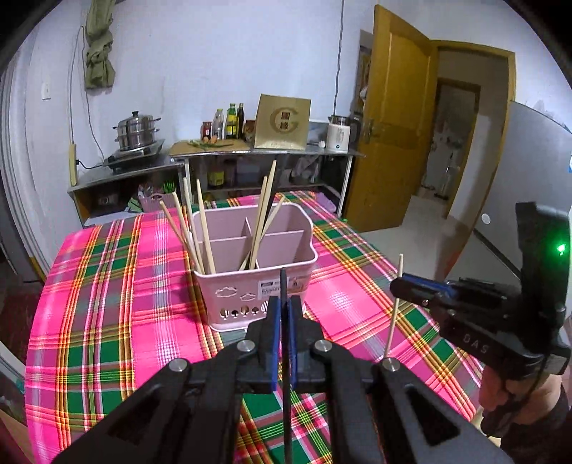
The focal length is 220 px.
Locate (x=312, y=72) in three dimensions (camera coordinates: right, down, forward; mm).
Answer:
(228, -1300, 1271)

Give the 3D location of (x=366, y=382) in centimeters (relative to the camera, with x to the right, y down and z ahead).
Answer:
(3.0, 4.9, 6.4)

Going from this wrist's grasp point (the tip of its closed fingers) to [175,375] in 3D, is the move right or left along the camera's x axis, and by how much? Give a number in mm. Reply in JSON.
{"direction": "left", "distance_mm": 37}

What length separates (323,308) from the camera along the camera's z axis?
0.337 m

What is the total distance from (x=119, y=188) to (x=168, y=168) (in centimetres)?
40.9

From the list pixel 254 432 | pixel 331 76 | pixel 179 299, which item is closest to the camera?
pixel 254 432

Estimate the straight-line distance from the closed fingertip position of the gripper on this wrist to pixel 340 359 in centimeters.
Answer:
6.4

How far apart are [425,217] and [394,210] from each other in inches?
36.51

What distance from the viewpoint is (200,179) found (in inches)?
54.10

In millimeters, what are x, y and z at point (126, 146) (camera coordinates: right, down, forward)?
(-882, -558, 916)

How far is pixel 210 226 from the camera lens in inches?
11.49

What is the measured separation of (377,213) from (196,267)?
6.129ft

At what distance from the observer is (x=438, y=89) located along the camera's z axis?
2034 mm

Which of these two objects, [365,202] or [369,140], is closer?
[369,140]

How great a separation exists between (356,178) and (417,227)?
1.172 metres

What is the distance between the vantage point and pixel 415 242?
6.080 ft

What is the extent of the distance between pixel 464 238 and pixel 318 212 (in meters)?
2.673

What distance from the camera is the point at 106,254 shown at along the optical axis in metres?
0.381

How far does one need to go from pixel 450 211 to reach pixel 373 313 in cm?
308.6

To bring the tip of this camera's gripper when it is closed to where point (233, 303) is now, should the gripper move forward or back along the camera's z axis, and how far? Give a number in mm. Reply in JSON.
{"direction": "forward", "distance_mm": 135}

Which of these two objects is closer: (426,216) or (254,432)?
(254,432)

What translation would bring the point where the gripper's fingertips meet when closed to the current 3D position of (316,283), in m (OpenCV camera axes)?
(0.060, 0.033, 0.248)

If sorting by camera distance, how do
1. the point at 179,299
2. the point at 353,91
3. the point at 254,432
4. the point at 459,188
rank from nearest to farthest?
1. the point at 254,432
2. the point at 179,299
3. the point at 353,91
4. the point at 459,188

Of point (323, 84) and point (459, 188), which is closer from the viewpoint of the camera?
point (323, 84)

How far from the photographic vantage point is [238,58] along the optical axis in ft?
3.508

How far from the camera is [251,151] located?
1.074m

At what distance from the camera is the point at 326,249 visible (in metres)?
0.465
